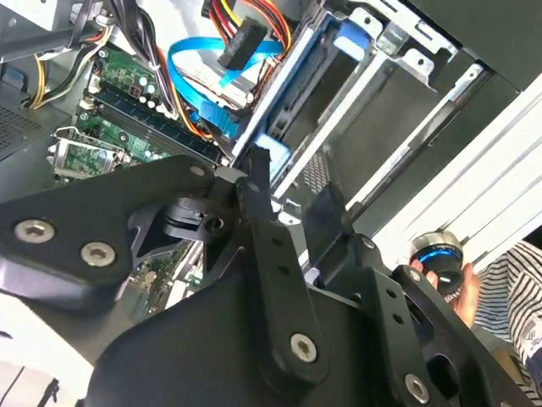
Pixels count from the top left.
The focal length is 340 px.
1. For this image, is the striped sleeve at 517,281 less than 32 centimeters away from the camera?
Nope.
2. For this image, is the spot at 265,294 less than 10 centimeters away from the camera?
Yep.
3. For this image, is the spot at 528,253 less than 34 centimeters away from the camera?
Nope.
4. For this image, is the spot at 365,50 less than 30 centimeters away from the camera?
Yep.
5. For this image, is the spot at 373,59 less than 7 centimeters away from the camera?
Nope.
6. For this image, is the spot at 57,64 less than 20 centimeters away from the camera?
Nope.
